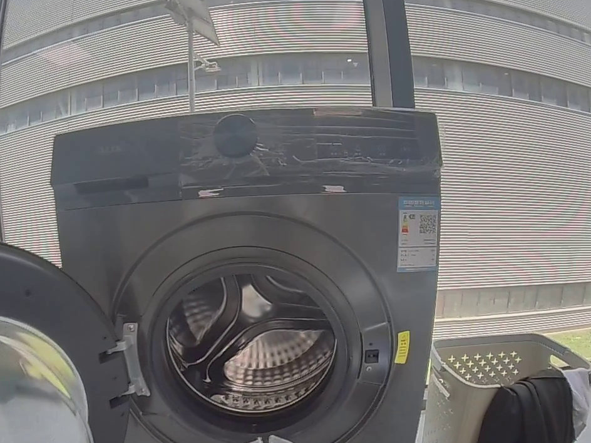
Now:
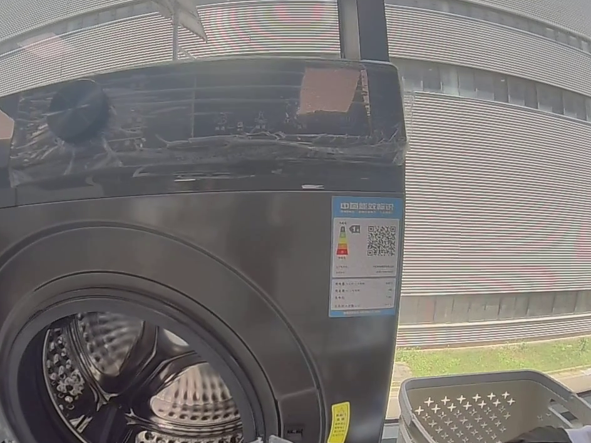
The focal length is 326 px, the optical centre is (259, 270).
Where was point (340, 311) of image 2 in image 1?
[404, 269]
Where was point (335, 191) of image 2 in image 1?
[400, 193]
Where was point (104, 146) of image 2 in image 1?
[257, 161]
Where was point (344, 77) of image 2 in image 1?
[406, 119]
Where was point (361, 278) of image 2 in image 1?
[416, 247]
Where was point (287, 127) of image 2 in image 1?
[373, 153]
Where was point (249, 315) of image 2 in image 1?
[348, 272]
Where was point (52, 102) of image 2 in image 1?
[213, 128]
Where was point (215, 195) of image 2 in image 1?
[330, 195]
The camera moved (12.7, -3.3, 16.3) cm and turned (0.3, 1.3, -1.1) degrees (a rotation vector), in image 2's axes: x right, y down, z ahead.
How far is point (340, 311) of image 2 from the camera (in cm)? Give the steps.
In image 1: (404, 269)
Lens distortion: too large to triangulate
Depth ≈ 29.8 cm
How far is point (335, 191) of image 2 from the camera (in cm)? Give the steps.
In image 1: (400, 193)
Lens distortion: too large to triangulate
Depth ≈ 27.5 cm
